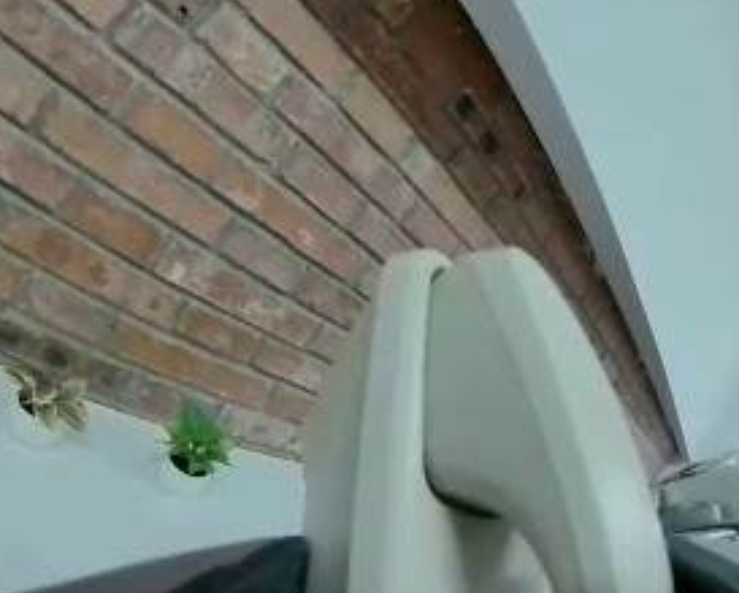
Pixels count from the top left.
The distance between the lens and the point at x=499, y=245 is 0.709 m.
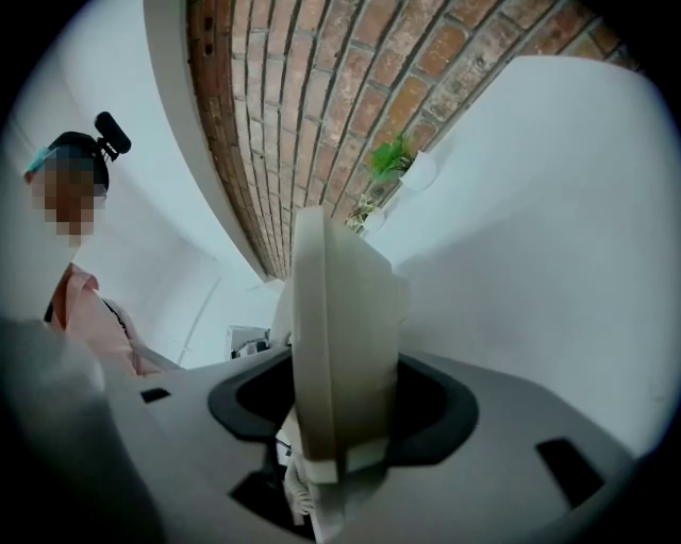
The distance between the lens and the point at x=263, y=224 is 0.868 m.
